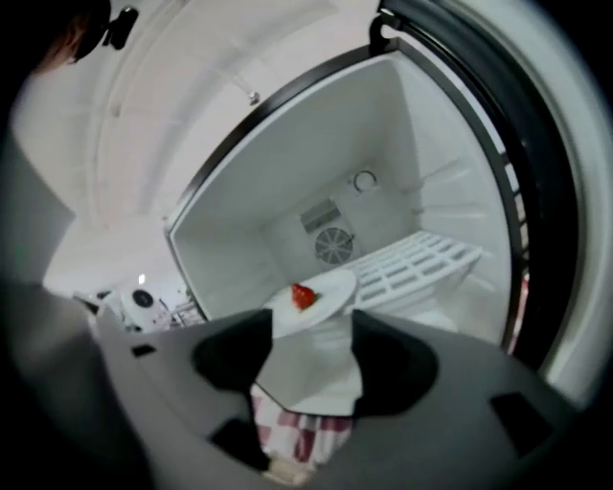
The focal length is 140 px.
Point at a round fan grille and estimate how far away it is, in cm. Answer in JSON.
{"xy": [334, 248], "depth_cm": 30.8}
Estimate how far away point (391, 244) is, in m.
0.28
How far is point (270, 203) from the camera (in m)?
0.27
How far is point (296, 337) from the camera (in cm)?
32.6
